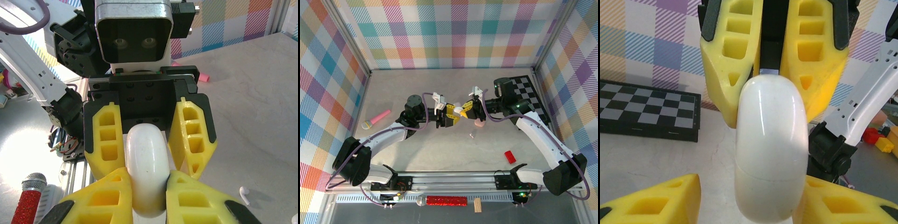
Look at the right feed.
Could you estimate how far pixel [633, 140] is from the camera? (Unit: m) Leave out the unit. 0.458
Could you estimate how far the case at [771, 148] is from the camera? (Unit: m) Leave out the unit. 0.054
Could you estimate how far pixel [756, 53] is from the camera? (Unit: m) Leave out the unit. 0.088
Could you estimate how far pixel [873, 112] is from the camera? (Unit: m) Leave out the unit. 0.377
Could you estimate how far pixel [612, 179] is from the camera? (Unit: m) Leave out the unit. 0.365
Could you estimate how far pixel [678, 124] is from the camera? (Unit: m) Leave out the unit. 0.485
